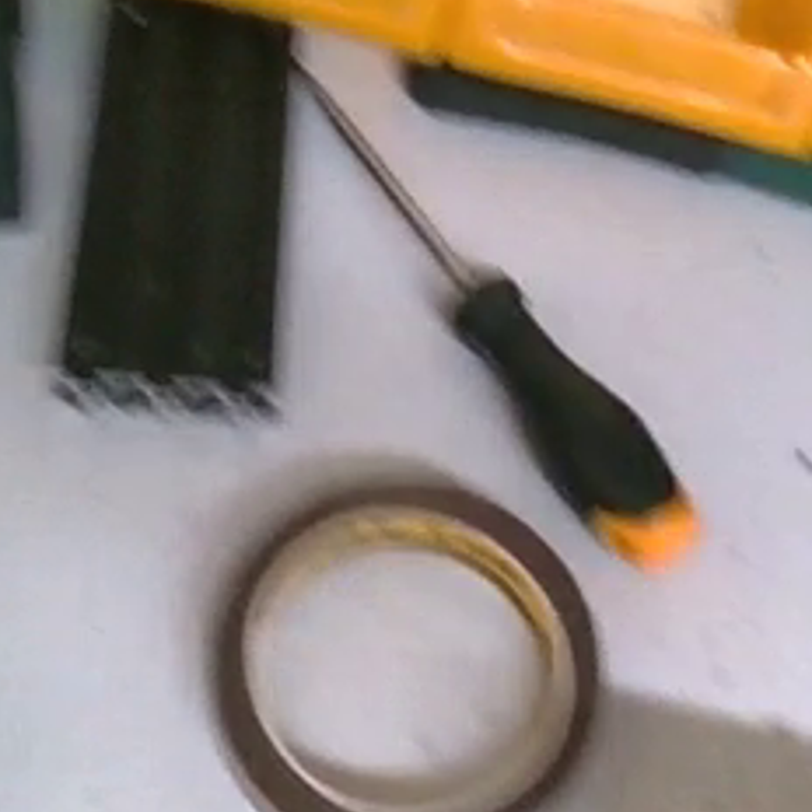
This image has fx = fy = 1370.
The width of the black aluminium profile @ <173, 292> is six centimetres.
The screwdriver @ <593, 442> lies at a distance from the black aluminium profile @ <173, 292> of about twelve centimetres.
